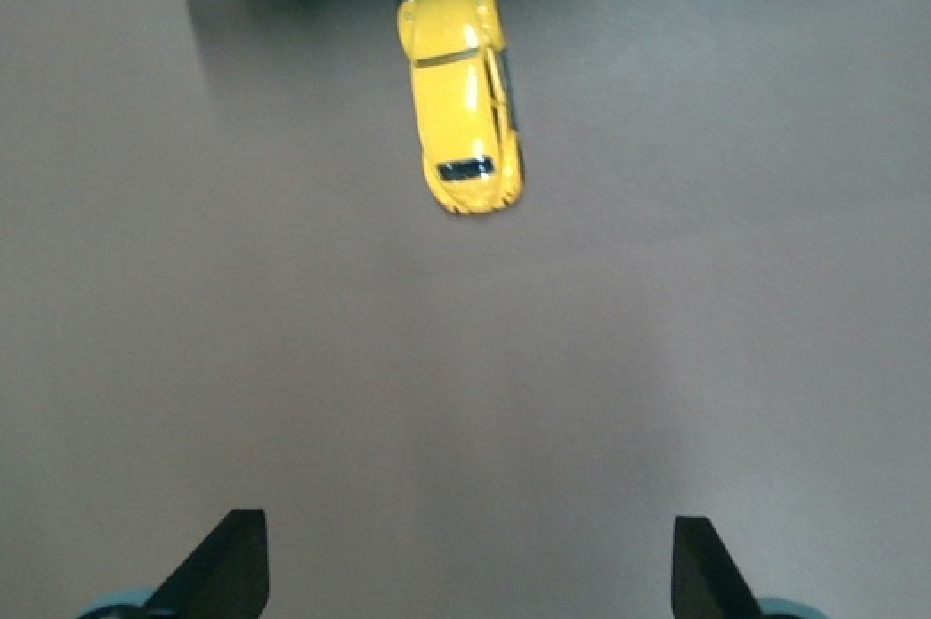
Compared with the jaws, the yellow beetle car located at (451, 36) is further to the left in the image.
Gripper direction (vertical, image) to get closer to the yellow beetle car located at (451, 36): up.
